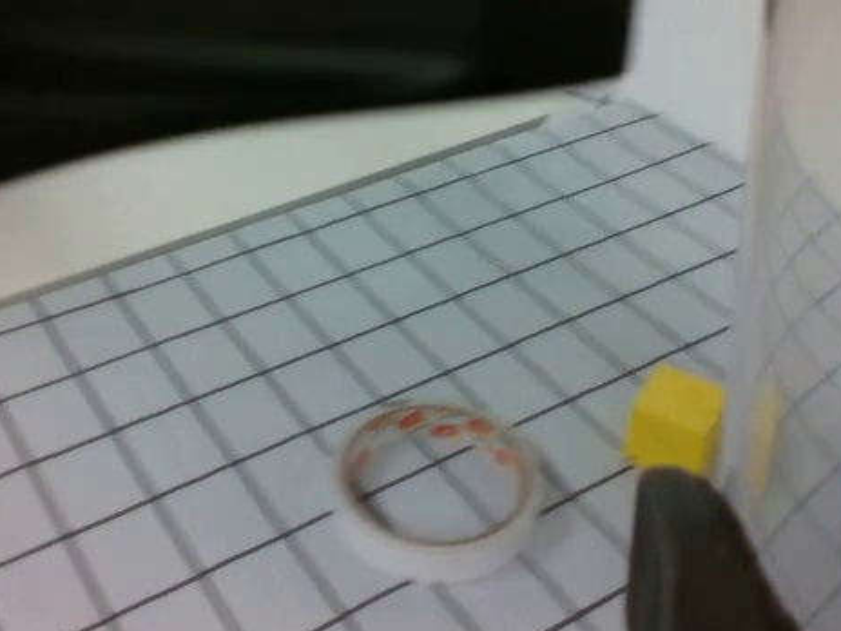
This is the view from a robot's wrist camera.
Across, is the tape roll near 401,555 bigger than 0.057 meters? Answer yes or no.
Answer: Yes.
